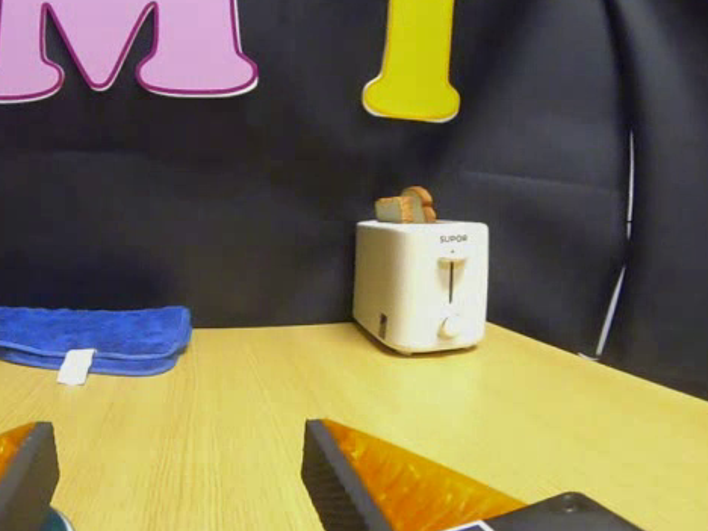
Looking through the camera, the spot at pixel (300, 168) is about 659mm away.
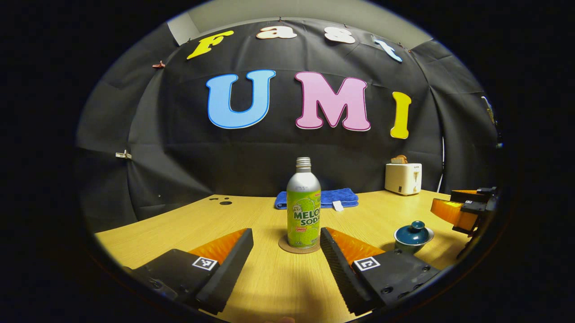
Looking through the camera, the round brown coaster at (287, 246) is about 258mm away.
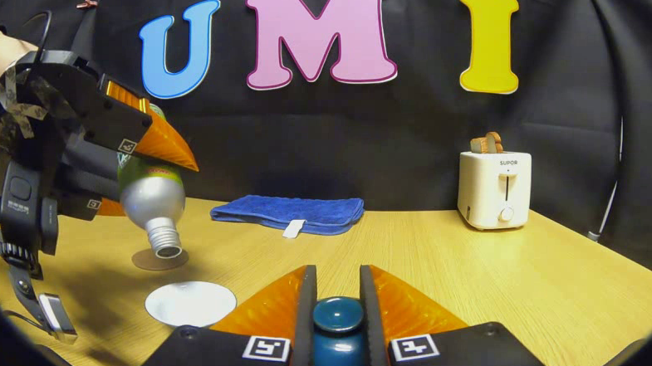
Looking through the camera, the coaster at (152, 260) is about 360mm away.
